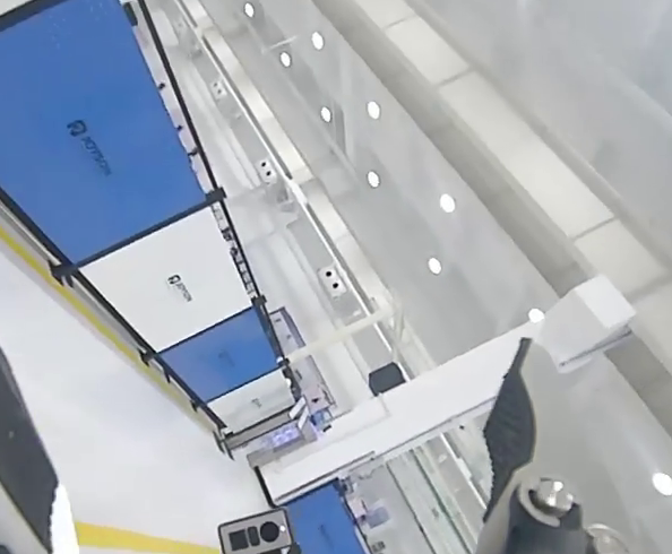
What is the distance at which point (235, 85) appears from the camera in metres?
8.40

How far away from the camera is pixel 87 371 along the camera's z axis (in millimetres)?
2861

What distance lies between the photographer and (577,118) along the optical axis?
5.89m

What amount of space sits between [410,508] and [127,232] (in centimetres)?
567.9

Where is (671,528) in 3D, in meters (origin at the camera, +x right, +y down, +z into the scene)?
(3.461, 2.608, 5.790)

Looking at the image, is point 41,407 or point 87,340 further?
point 87,340

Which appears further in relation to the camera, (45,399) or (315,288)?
(315,288)

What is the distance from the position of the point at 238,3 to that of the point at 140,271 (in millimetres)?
7008

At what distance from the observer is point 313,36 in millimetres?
8145

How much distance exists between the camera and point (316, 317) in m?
7.71

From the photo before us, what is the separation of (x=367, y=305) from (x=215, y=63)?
4.37 meters

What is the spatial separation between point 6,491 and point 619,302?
6.13m

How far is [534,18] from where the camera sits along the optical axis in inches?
226.61

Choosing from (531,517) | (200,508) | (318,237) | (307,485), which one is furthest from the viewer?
(318,237)

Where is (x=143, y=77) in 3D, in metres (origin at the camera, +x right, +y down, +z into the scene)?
(-0.882, -0.925, 2.444)

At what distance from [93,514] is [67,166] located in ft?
5.52

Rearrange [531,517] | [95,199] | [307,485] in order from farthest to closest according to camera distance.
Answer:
[307,485], [95,199], [531,517]

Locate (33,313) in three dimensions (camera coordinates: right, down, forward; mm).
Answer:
(-1494, 174, 2488)

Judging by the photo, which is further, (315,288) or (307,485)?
(315,288)

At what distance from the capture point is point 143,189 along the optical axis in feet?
9.53

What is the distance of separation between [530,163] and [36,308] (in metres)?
5.27

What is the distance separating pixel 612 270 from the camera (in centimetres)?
567.9

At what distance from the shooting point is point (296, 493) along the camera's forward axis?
5801 millimetres
